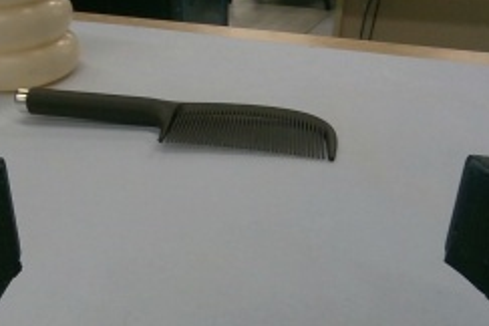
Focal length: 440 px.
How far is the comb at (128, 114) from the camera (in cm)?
29.4
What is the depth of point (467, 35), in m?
1.337
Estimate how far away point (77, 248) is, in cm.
19.9
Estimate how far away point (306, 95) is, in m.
0.324
